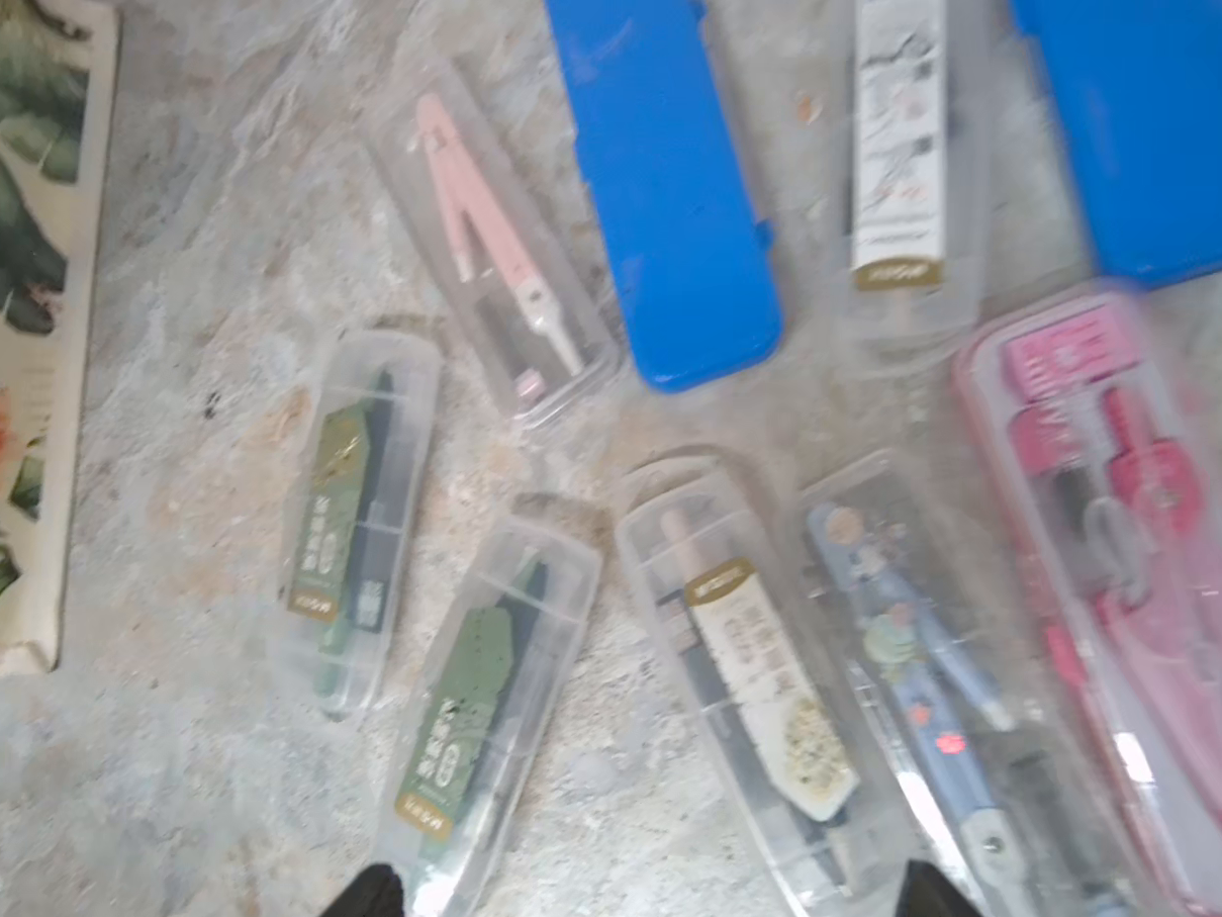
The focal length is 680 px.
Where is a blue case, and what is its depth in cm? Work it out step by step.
Location: (684, 235)
Edge pixels: (582, 175), (729, 133)
Apparent span = √((729 − 582)² + (175 − 133)²) = 153 px
Physical span ≈ 5.2 cm
Depth = focal length × physical span ÷ apparent span = 680 × 5.2 ÷ 153 = 23.1 cm
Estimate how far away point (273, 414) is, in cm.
28.3
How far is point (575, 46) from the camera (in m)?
0.242
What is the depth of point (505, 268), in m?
0.257
